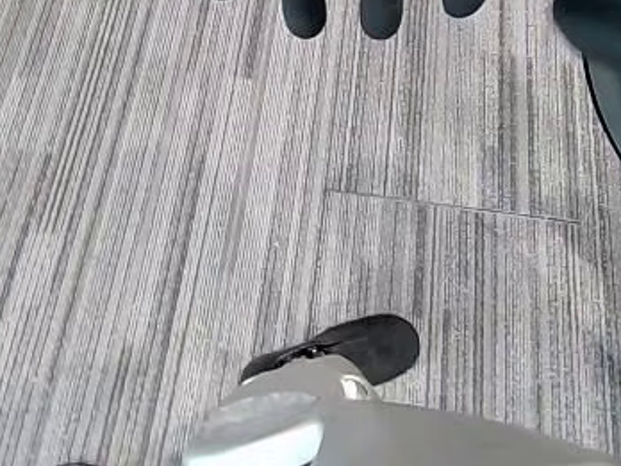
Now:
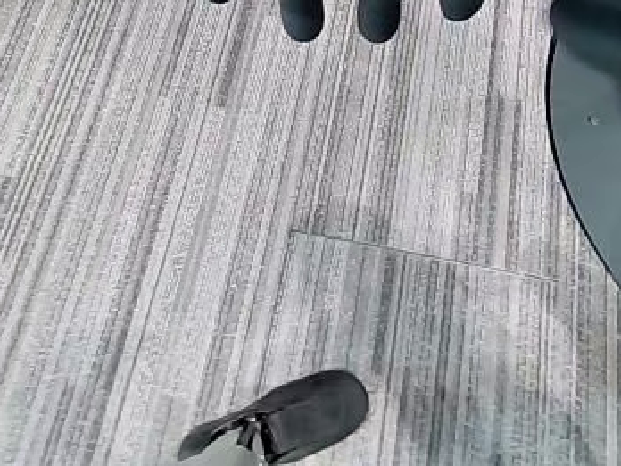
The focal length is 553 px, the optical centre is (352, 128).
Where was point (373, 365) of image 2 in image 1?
[414, 309]
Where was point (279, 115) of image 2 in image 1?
[304, 83]
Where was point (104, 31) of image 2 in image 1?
[128, 12]
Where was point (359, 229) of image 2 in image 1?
[390, 185]
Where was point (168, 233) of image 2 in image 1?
[209, 197]
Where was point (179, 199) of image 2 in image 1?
[216, 166]
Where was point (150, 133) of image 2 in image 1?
[183, 105]
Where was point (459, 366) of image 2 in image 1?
[495, 306]
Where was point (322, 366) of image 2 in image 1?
[366, 313]
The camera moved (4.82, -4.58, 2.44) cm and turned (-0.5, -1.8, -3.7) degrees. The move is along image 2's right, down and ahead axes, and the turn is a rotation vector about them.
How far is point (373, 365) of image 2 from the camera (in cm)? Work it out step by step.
Same point in image 1: (414, 309)
Lens distortion: small
With the camera's turn undone = (414, 309) rotated by (0.5, 1.8, 3.7) degrees = (420, 309)
Shift in y = 309 - 365 = -56 px
Pixels from centre = 309 - 128 = 181 px
Depth = (focal length * move down - pixels from centre * move ahead) / shift = (553 * (-4.58) - 181 * 2.44) / (-56) = (-2532.74 - 441.64) / (-56) = -2974.38 / (-56) = 53.1 cm
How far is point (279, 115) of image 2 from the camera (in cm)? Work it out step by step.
Same point in image 1: (304, 83)
Lens distortion: small
With the camera's turn undone = (304, 83) rotated by (0.5, 1.8, 3.7) degrees = (325, 76)
Shift in x = 325 - 279 = 46 px
Pixels from centre = 325 - 352 = -27 px
Depth = (focal length * move right - pixels from centre * move ahead) / shift = (553 * 4.82 - (-27) * 2.44) / 46 = (2665.46 - (-65.88)) / 46 = 2731.34 / 46 = 59.4 cm
